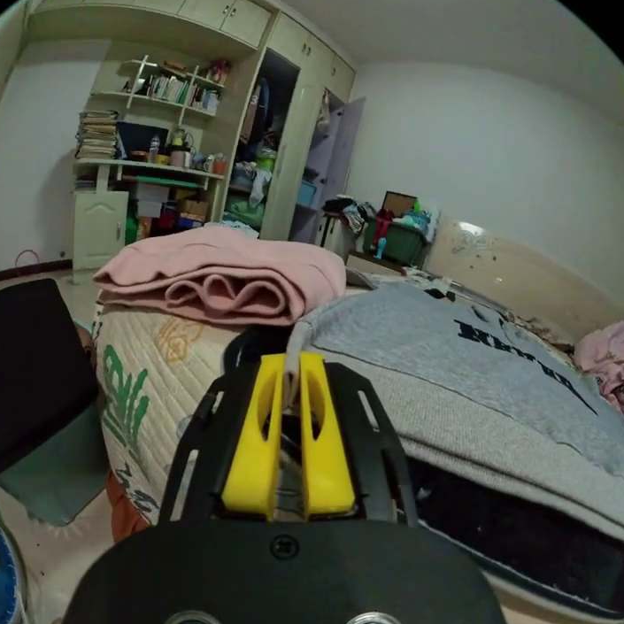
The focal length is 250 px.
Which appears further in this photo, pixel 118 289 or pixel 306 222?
pixel 306 222

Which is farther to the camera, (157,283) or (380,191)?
(380,191)

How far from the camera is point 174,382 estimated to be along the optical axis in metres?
0.22

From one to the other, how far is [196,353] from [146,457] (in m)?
0.14

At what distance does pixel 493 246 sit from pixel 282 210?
2303mm

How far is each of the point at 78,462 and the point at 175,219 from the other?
2436 millimetres

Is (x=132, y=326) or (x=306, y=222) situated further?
(x=306, y=222)

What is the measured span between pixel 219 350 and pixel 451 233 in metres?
2.76

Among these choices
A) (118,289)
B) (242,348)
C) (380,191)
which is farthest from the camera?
(380,191)

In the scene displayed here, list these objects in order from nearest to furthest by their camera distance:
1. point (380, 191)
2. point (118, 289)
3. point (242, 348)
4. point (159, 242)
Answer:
point (242, 348)
point (118, 289)
point (159, 242)
point (380, 191)

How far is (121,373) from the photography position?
0.860 feet

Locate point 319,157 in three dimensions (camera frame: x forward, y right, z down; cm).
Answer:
(317.8, 14.6, -217.0)

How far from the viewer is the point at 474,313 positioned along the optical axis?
29.28 inches

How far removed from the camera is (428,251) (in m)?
2.48

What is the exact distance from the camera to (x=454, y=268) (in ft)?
7.59

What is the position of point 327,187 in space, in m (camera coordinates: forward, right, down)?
(3.216, 0.236, -1.699)

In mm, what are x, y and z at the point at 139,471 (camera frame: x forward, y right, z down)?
(269, -264, 235)

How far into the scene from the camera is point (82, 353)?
0.27 meters

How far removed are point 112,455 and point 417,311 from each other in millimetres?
649

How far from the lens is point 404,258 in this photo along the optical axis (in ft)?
7.78

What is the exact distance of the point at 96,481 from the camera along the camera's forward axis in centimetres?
34.3

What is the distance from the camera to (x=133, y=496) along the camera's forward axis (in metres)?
0.29

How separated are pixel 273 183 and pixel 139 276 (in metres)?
2.69
